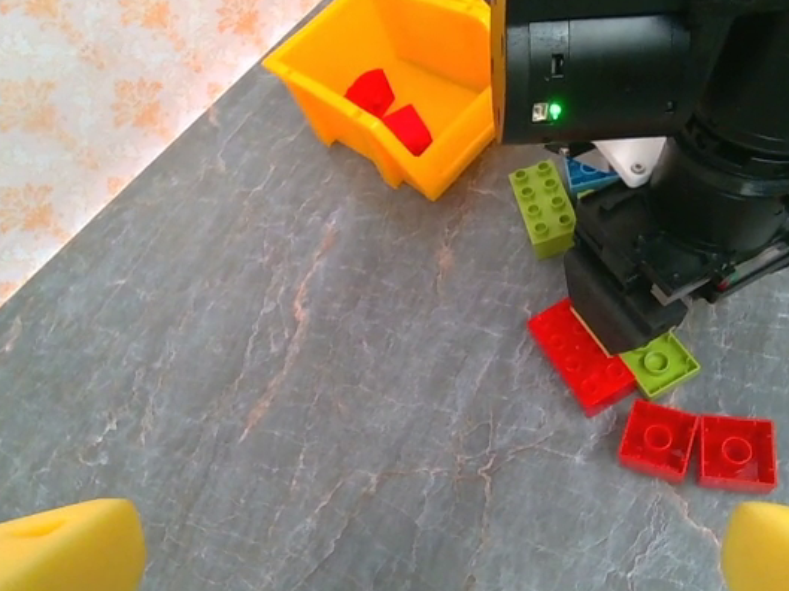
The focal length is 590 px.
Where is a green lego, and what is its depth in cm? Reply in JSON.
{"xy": [548, 215], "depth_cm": 38.0}
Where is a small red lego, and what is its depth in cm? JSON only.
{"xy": [598, 376], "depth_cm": 32.0}
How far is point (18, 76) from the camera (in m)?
0.495
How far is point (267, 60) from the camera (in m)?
0.457
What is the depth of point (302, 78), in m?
0.432
